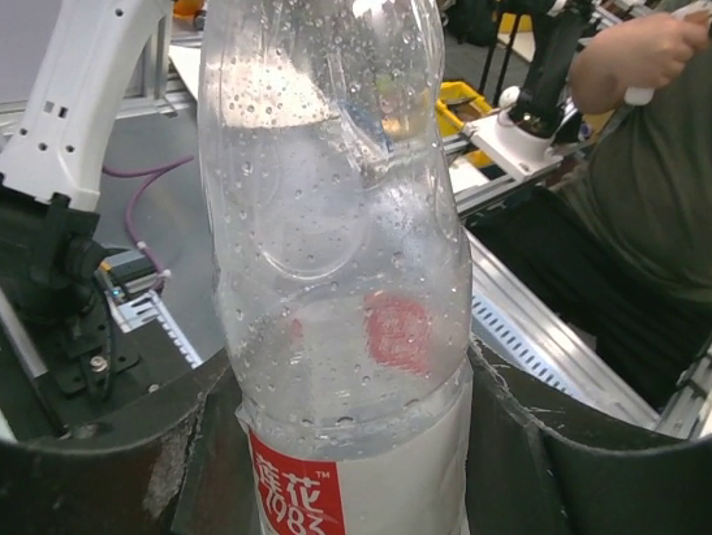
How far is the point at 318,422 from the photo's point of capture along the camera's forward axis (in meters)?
0.09

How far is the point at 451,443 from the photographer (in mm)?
104

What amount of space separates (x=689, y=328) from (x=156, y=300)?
89.4 cm

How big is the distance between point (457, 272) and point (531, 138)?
35.04 inches

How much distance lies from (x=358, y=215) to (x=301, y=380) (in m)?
0.03

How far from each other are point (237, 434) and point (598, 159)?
1.02 metres

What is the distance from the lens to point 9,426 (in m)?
0.42

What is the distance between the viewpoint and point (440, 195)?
0.320ft

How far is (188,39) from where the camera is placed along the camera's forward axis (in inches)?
33.39

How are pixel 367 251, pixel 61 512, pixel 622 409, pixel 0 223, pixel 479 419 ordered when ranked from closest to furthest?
1. pixel 61 512
2. pixel 367 251
3. pixel 479 419
4. pixel 0 223
5. pixel 622 409

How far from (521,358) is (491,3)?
3526 mm

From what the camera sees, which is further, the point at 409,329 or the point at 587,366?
the point at 587,366

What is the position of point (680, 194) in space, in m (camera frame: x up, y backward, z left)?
(0.122, -0.837, -0.544)

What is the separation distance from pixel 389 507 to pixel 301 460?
0.067ft

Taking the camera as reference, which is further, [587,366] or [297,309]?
[587,366]

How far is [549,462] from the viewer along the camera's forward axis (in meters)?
0.07

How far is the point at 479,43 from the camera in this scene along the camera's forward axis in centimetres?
364.8

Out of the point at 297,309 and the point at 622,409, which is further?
the point at 622,409

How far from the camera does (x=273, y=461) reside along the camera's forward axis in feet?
0.32

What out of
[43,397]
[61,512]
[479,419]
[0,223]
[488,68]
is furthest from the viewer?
[488,68]

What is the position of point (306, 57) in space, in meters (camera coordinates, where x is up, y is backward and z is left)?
(0.034, -0.084, 0.008)

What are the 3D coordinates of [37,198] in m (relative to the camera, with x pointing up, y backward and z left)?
(0.052, -0.389, 0.242)

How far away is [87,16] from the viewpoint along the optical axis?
0.38 metres
